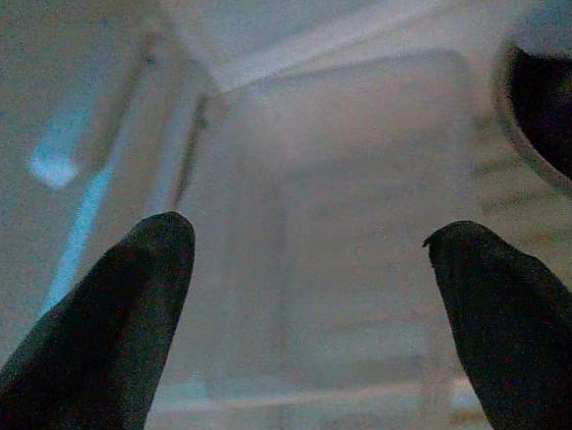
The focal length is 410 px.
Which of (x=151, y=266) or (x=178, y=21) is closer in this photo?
(x=151, y=266)

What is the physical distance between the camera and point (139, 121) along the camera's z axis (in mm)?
246

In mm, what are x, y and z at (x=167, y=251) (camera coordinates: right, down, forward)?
(-24, 7, 84)

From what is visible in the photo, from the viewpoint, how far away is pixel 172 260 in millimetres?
86

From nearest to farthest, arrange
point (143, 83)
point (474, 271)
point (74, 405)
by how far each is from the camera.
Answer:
1. point (74, 405)
2. point (474, 271)
3. point (143, 83)

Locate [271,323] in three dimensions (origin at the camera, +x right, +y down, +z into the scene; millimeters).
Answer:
(-12, 82, 317)

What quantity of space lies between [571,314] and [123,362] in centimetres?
7.0

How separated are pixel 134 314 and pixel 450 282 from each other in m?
0.067

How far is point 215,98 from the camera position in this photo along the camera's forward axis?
1.033 feet

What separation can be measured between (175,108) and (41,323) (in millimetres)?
237

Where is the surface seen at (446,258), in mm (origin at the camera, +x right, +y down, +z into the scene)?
(36, 10, 94)

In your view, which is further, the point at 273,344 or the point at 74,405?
the point at 273,344

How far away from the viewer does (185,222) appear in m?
0.101

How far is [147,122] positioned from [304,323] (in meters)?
0.178

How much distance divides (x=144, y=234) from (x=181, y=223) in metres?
0.014

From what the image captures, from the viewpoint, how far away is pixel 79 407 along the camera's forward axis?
56mm

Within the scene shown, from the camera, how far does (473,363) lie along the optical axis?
84 mm

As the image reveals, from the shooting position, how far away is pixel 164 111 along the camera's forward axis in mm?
269

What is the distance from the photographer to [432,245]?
0.340 ft

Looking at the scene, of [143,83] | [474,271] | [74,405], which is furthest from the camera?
[143,83]

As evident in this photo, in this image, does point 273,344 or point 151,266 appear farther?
point 273,344

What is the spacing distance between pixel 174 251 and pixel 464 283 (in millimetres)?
62

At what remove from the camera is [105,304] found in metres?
0.065
